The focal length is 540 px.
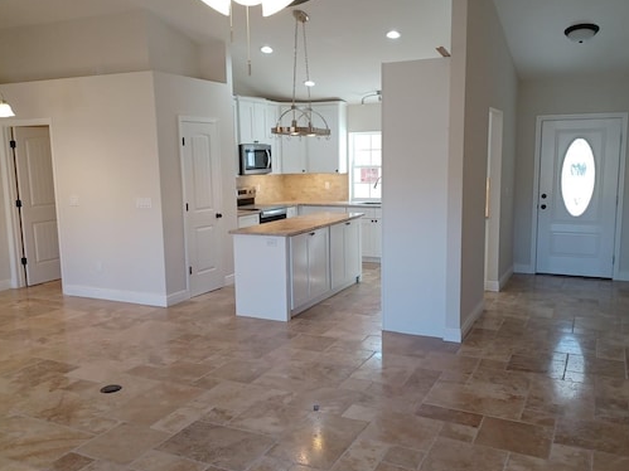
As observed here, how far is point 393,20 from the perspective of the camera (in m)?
5.70

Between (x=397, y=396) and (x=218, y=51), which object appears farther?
(x=218, y=51)

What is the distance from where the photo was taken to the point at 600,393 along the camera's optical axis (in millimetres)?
3586

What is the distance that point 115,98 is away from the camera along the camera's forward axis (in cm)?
584

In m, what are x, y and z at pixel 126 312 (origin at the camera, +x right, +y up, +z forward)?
(-1.99, -0.82, 5.74)

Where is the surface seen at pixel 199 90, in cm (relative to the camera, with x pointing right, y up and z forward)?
(-131, 166, 623)

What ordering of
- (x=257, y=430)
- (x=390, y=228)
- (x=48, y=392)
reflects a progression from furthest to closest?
(x=390, y=228) > (x=48, y=392) > (x=257, y=430)

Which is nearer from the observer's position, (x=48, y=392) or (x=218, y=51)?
(x=48, y=392)

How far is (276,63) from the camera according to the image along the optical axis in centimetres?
721

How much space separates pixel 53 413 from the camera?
11.2ft

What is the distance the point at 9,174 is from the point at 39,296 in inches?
62.0

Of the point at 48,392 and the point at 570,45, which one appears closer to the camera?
the point at 48,392

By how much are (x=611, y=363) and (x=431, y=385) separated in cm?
148

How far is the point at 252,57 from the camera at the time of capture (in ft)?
23.5

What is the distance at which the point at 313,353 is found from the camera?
4.43 metres

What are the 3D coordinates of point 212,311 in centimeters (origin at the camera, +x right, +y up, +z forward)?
(-107, -80, 571)

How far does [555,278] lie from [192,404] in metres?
5.27

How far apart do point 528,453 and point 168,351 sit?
9.41 feet

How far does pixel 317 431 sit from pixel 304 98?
20.8 feet

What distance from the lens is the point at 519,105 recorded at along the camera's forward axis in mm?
7168

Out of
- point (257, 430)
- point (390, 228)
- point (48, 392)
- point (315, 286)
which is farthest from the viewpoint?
point (315, 286)

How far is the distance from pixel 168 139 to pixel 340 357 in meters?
3.08

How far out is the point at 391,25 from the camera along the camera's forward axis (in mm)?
5828
